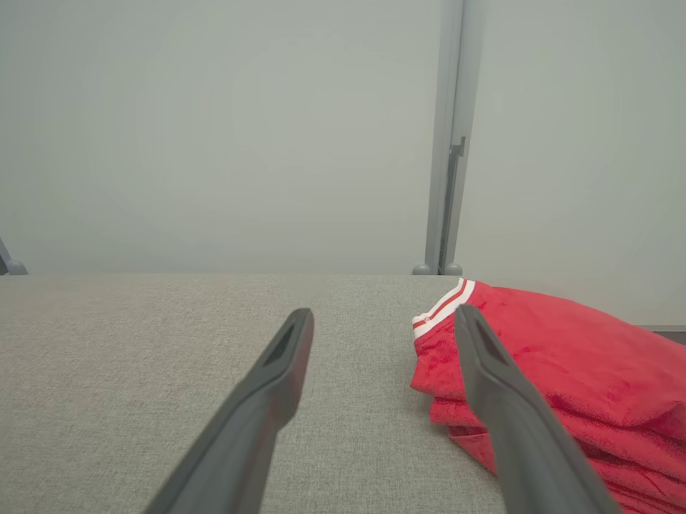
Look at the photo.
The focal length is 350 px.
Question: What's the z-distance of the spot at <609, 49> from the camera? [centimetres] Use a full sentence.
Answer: From the lens, the spot at <609, 49> is about 50.6 cm away.

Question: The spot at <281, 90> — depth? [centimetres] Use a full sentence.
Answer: The depth at the spot at <281, 90> is 60.2 cm.

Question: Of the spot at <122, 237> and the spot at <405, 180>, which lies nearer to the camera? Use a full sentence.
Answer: Of the spot at <122, 237> and the spot at <405, 180>, the camera is closer to the spot at <405, 180>.

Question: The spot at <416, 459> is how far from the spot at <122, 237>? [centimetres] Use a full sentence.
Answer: The Euclidean distance from the spot at <122, 237> to the spot at <416, 459> measures 77.3 cm.

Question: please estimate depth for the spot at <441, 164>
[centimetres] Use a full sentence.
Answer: The photo places the spot at <441, 164> at a depth of 63.3 cm.

